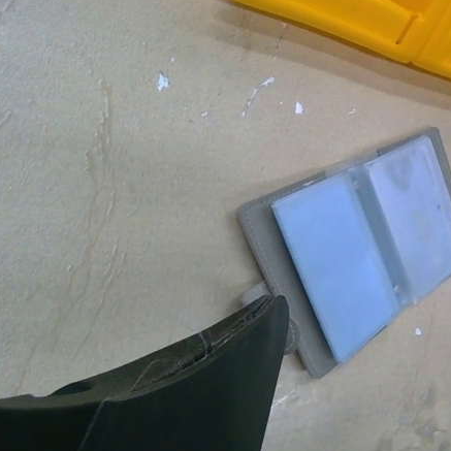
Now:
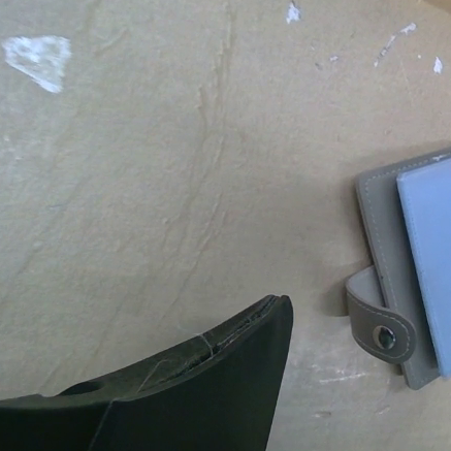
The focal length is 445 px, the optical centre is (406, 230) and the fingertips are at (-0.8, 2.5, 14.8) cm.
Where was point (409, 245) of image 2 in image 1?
[291, 259]
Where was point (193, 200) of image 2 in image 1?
[93, 247]
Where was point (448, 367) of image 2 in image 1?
[342, 355]
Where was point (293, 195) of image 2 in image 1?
[185, 231]
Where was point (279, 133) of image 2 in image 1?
[164, 181]
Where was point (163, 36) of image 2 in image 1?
[46, 114]
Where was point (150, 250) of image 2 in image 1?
[57, 295]
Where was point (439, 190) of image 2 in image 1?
[311, 210]
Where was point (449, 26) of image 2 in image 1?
[304, 75]
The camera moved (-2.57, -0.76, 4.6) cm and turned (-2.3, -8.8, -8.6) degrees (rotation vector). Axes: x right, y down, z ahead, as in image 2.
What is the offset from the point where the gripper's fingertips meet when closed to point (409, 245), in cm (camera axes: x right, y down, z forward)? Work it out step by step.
In image 1: (291, 259)
Lens distortion: small
Corrected for the turn = (291, 259) rotated by (2.3, 8.8, 8.6) degrees = (360, 229)
Parallax in x = 360 - 409 = -49 px
Pixels from centre = 360 - 406 = -46 px
Depth = (focal length × move right - pixels from centre × move ahead) / parallax = (445 × (-2.57) - (-46) × 4.6) / (-49) = (-1143.65 - (-211.6)) / (-49) = -932.05 / (-49) = 19.0 cm
Right of the camera = (x - centre x) × depth / focal length = (409 - 406) × 19.0 / 445 = 0.1 cm
Down from the camera = (y - centre y) × depth / focal length = (245 - 230) × 19.0 / 445 = 0.6 cm
Offset = (right, down, depth) - fingertips = (0.1, 0.6, 19.0) - (-0.8, 2.5, 14.8) = (0.9, -1.9, 4.2) cm
Would closing now pinch that exact spot? no
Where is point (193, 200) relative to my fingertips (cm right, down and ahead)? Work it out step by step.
In image 1: (93, 247)
Lens distortion: small
Corrected for the turn = (93, 247) rotated by (2.3, 8.8, 8.6) degrees = (187, 190)
Parallax in y = 190 - 200 = -10 px
Pixels from centre = 190 - 230 = -40 px
Depth = (focal length × move down - pixels from centre × move ahead) / parallax = (445 × (-0.76) - (-40) × 4.6) / (-10) = (-338.2 - (-184)) / (-10) = -154.2 / (-10) = 15.4 cm
Right of the camera = (x - centre x) × depth / focal length = (193 - 406) × 15.4 / 445 = -7.4 cm
Down from the camera = (y - centre y) × depth / focal length = (200 - 230) × 15.4 / 445 = -1.0 cm
Offset = (right, down, depth) - fingertips = (-7.4, -1.0, 15.4) - (-0.8, 2.5, 14.8) = (-6.6, -3.5, 0.6) cm
Would closing now pinch that exact spot? no
